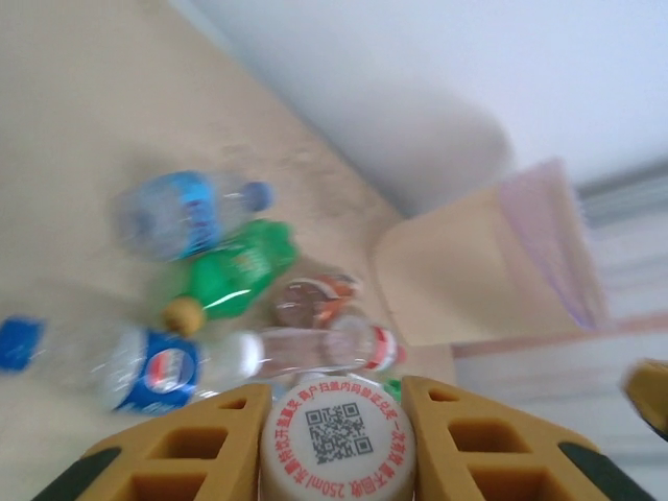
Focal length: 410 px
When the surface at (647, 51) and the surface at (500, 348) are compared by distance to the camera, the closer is the surface at (647, 51).
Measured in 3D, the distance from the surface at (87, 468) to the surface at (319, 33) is 25 in.
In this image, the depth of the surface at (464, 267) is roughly 23 in.
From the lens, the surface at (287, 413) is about 3 in away.
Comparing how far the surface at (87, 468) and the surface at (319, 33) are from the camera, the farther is the surface at (319, 33).
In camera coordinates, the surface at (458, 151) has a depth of 32 in.
